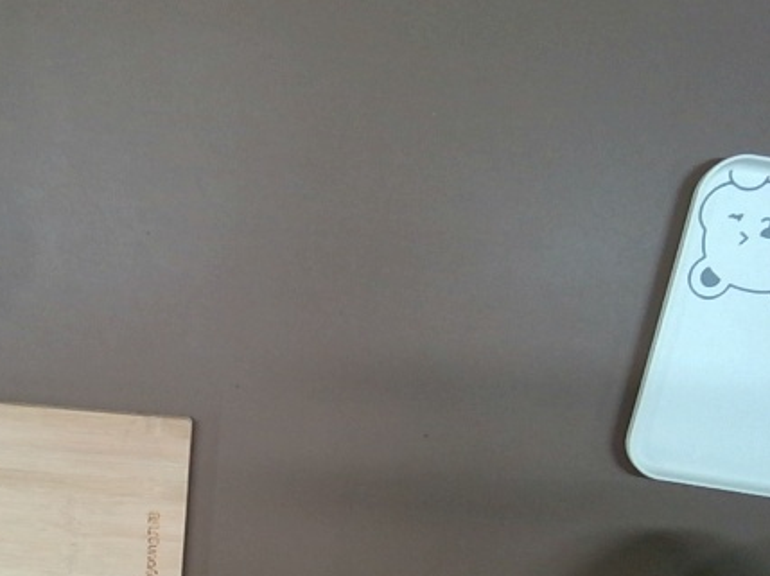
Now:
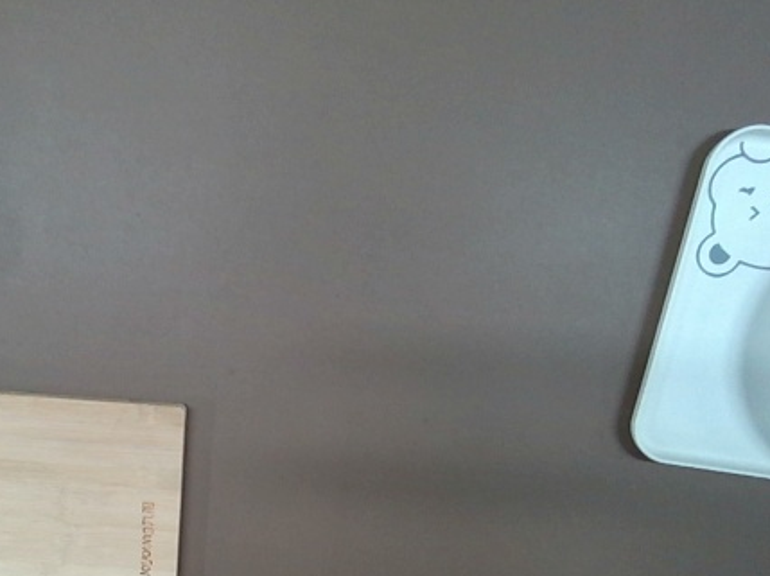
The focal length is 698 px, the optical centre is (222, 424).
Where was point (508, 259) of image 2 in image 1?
[507, 279]
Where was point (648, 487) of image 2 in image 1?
[642, 502]
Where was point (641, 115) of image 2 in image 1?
[634, 144]
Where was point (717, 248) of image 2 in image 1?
[708, 271]
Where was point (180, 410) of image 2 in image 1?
[186, 422]
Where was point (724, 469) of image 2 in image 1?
[716, 485]
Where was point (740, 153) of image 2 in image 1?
[729, 181]
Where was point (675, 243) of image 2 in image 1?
[668, 265]
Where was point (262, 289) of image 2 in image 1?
[268, 306]
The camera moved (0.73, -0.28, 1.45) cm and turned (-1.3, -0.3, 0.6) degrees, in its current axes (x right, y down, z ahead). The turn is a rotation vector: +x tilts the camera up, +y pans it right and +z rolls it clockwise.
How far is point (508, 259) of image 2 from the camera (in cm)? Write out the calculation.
Match in image 1: (507, 279)
Lens distortion: small
Without the rotation = (507, 279) rotated by (1.3, 0.3, -0.6) degrees = (511, 259)
Parallax in x = 511 - 508 = 3 px, too small to triangulate
Estimated depth ~ 55.3 cm
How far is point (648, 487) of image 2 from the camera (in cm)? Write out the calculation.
Match in image 1: (642, 502)
Lens distortion: small
Without the rotation = (642, 502) rotated by (1.3, 0.3, -0.6) degrees = (647, 482)
Parallax in y = 482 - 487 = -5 px, too small to triangulate
Estimated depth ~ 58.8 cm
